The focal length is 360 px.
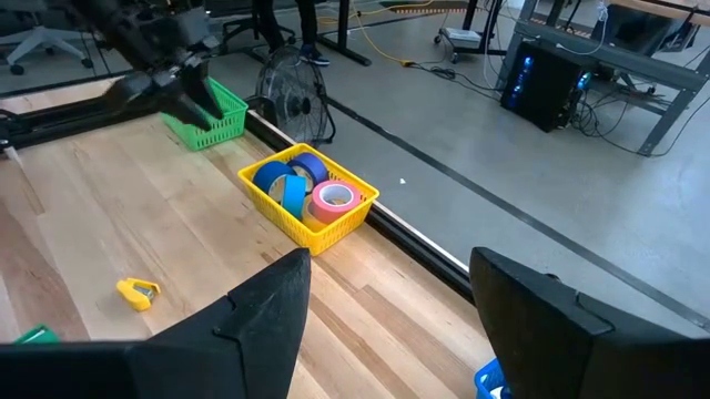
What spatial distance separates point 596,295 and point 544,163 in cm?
100.4

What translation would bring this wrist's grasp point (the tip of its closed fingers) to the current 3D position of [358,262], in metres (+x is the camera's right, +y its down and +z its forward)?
(-0.014, 0.058, 0.333)

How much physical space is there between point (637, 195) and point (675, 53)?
1.179m

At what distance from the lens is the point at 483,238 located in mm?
1721

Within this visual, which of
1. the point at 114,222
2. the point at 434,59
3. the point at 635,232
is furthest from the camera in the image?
the point at 434,59

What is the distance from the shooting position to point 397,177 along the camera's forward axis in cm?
201.5

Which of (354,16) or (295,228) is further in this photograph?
(354,16)

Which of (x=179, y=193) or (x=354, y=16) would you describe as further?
(x=354, y=16)

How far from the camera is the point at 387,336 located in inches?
14.63

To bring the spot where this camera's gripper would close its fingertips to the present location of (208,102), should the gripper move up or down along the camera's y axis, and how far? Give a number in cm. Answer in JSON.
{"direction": "up", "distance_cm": 15.0}

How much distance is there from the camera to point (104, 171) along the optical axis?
1.703 ft

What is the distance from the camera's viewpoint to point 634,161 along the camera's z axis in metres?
2.407

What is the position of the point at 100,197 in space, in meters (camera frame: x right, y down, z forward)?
(-0.352, -0.003, 0.479)

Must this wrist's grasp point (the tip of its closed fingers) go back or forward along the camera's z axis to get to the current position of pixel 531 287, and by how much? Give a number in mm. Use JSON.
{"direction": "back", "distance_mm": 32}

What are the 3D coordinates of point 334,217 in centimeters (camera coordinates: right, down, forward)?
(-3.3, 2.2, 43.6)

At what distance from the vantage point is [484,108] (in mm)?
2788

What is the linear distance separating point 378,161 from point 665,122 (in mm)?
1922

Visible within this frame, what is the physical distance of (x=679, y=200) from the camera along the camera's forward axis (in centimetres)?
211.7

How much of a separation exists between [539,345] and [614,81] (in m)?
3.186

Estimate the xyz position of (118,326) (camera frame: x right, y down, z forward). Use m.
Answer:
(-0.241, 0.125, 0.351)

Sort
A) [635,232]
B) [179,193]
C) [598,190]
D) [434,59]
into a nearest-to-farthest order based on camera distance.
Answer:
1. [179,193]
2. [635,232]
3. [598,190]
4. [434,59]

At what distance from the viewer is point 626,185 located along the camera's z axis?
7.171 ft

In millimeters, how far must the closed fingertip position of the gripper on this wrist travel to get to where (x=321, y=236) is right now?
302

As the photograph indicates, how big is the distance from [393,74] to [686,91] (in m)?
1.987

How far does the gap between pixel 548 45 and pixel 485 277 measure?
2.916 metres

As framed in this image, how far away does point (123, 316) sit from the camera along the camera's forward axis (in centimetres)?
35.9
